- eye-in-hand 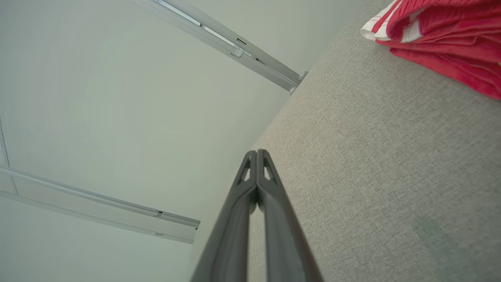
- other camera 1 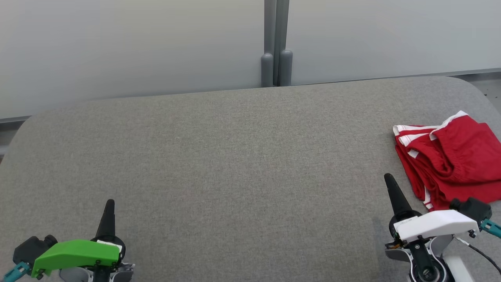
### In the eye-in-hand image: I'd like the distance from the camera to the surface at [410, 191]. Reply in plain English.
The camera sees the surface at [410, 191] at a depth of 137 mm.

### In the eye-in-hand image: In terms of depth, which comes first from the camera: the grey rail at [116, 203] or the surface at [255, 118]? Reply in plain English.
Depth-wise, of the grey rail at [116, 203] and the surface at [255, 118], the nearer is the surface at [255, 118].

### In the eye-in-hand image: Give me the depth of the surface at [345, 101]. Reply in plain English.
The distance from the camera to the surface at [345, 101] comes out to 235 mm.

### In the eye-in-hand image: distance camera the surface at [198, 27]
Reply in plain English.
The depth of the surface at [198, 27] is 581 mm.

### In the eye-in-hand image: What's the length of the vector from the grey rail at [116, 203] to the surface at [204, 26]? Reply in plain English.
From the grey rail at [116, 203] to the surface at [204, 26] it is 879 mm.

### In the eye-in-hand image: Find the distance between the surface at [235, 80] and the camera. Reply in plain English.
Relative to the camera, the surface at [235, 80] sits at a depth of 678 mm.

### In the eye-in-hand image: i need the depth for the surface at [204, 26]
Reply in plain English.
The z-distance from the camera to the surface at [204, 26] is 588 mm.

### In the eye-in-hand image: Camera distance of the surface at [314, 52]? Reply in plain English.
From the lens, the surface at [314, 52] is about 647 mm away.

